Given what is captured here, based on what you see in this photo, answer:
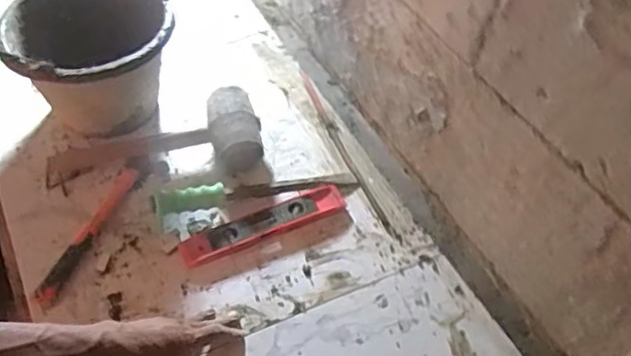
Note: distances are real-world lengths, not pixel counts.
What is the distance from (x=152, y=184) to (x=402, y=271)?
0.35 m

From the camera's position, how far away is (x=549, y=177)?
25.12 inches

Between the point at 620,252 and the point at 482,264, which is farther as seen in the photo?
the point at 482,264

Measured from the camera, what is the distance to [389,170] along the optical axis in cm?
87.8

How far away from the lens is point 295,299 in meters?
0.74

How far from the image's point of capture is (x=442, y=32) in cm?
72.1

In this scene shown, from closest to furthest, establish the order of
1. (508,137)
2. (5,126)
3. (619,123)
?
(619,123) < (508,137) < (5,126)

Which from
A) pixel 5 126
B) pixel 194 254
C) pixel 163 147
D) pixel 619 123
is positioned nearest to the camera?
pixel 619 123

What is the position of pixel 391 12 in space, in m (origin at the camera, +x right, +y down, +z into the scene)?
(0.090, -0.201, 0.800)

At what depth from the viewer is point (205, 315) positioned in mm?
698

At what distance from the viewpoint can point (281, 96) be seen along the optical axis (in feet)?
3.20

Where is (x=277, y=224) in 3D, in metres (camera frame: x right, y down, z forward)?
(-0.051, 0.062, 0.797)

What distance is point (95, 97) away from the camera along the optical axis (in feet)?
2.91

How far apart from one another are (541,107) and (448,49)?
0.14 meters

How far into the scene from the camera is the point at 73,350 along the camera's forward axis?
19.98 inches

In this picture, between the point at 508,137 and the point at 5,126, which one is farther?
the point at 5,126

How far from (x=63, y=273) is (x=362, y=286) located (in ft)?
1.22

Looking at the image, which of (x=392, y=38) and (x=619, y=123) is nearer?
(x=619, y=123)

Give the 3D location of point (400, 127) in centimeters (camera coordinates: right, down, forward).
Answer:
(11.0, -6.5, 86.1)

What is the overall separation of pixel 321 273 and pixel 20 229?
40.7 centimetres

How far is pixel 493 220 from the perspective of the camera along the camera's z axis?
2.429 feet

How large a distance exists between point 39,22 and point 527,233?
0.69 m

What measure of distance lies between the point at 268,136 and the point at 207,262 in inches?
9.30
